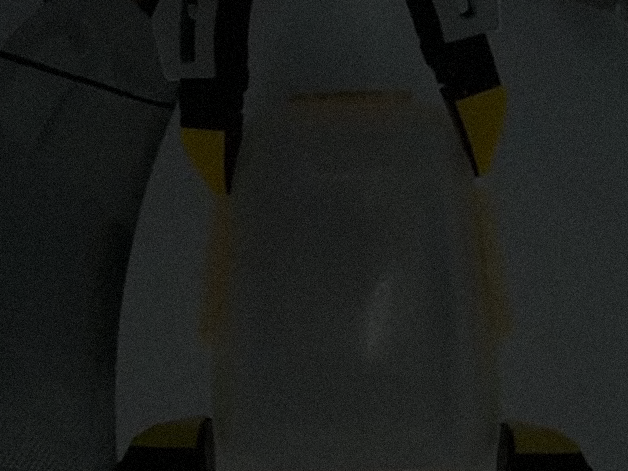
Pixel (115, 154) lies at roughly 258 millimetres from the camera.
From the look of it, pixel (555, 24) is 309 millimetres from the camera.
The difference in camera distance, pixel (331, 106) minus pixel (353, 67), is -91 millimetres.
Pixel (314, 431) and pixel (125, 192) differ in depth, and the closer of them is pixel (314, 431).
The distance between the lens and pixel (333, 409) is 133 millimetres.
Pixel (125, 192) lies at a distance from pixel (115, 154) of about 37 millimetres.
